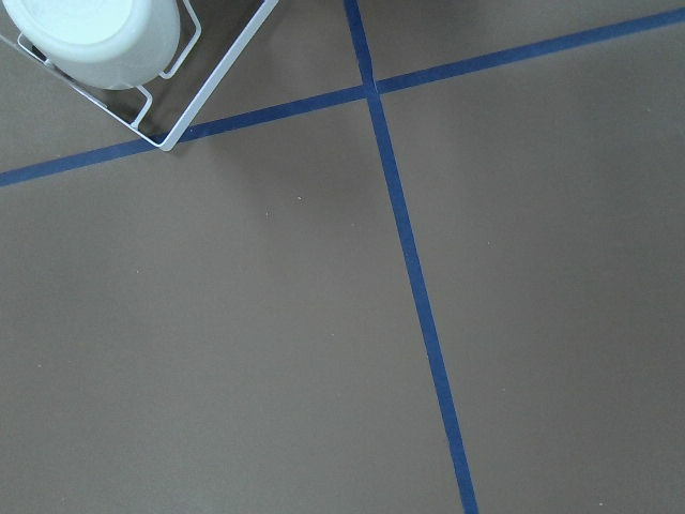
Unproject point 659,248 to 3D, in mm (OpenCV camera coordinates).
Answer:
(220, -8, 345)

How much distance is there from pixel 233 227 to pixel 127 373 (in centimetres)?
12.8

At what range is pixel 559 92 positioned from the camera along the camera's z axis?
348 millimetres

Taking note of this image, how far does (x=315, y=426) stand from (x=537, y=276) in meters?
0.188

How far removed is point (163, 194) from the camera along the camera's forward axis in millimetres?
355

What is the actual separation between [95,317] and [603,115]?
386mm

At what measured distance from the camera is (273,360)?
0.351 meters

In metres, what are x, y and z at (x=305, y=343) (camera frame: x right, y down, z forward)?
(-0.026, 0.059, 0.351)

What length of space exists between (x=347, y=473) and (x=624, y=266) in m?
0.241

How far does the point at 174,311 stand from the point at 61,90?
7.08 inches

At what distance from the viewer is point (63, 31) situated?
0.200m

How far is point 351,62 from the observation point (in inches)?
13.91

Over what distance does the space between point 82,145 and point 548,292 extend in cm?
34.7

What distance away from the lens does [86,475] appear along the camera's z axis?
35.4cm

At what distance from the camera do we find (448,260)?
1.145 ft

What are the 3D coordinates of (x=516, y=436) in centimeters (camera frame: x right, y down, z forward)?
(12.0, 12.2, 34.6)

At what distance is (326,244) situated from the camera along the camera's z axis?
1.153 feet

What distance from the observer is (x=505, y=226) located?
0.348 metres
